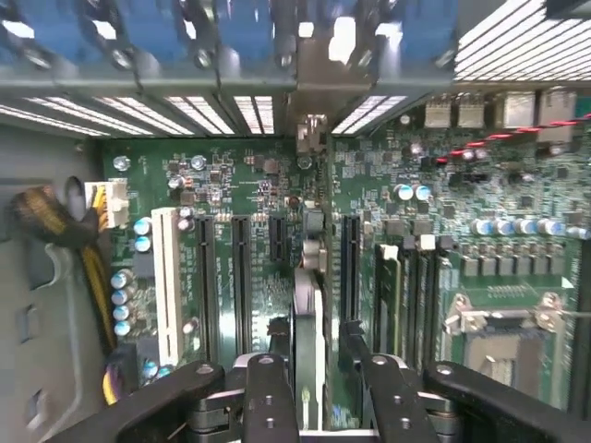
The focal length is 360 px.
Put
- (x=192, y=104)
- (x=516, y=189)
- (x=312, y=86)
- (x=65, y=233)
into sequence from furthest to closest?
(x=516, y=189) > (x=65, y=233) > (x=192, y=104) > (x=312, y=86)

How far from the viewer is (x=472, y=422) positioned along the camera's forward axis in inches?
3.51

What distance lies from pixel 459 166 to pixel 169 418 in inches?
7.46

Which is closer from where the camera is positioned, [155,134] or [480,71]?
[480,71]

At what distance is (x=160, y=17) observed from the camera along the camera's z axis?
0.077 meters

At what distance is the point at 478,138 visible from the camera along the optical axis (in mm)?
202

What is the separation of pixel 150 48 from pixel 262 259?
139 mm

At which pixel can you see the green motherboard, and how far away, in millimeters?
(248, 211), 205 millimeters

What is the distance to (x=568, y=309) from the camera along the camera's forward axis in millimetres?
219

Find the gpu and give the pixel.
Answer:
(310, 277)

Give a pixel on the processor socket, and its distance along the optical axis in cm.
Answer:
(499, 331), 21.7 cm

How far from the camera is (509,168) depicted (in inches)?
8.13

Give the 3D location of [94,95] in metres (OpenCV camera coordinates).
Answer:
(-0.057, -0.037, 0.103)

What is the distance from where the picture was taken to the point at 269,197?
20.5cm

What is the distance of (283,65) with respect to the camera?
93 mm

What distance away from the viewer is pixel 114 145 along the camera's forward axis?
198 mm

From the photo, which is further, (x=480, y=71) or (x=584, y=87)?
(x=584, y=87)

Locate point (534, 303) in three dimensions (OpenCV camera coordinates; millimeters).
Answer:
(145, 47, 217)

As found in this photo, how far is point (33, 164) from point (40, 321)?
0.223ft

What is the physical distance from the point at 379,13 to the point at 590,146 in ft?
0.645
